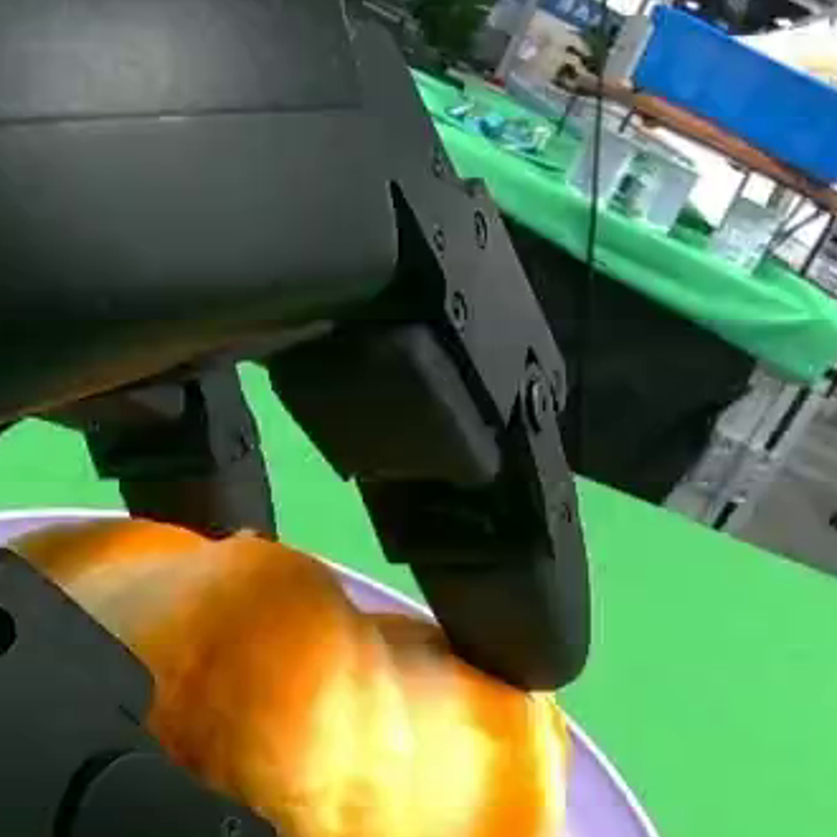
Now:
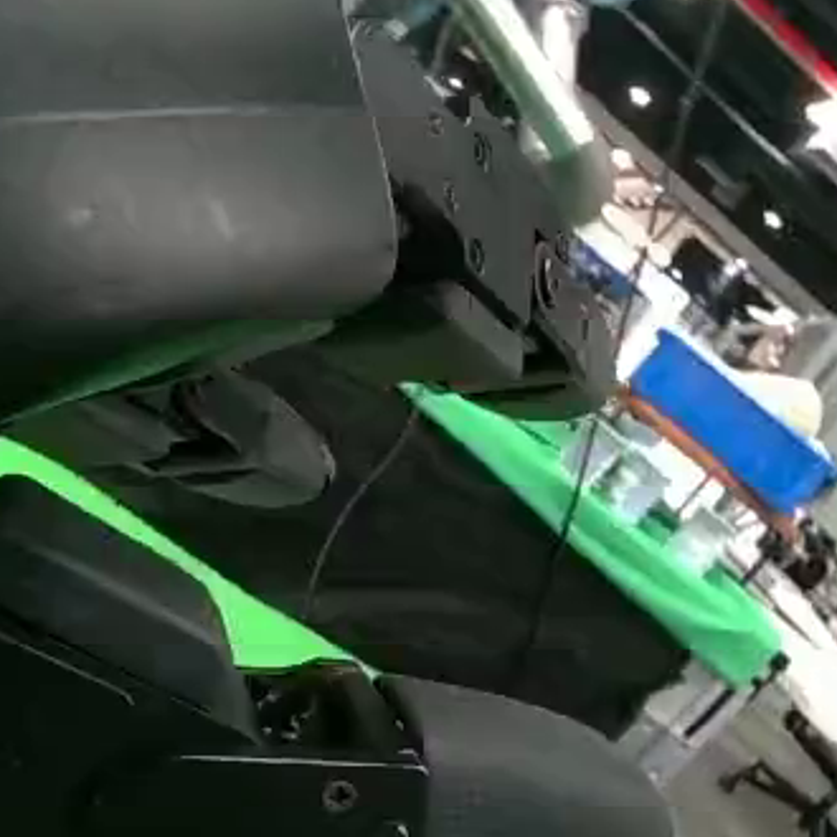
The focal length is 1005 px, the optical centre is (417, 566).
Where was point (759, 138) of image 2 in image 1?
out of view
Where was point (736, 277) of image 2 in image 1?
out of view
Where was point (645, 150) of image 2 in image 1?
out of view
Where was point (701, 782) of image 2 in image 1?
[811, 526]
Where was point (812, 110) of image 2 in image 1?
out of view
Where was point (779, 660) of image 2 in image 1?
out of view
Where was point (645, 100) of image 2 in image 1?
out of view
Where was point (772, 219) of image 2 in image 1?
out of view
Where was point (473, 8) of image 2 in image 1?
out of view
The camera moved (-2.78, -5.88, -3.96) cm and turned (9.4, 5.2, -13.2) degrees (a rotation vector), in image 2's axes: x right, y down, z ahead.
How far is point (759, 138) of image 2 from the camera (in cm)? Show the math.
Match in image 1: out of view, so can't triangulate
Depth by eye ≈ 579.0 cm
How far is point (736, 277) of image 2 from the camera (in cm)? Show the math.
Match in image 1: out of view, so can't triangulate
Depth by eye ≈ 595.6 cm
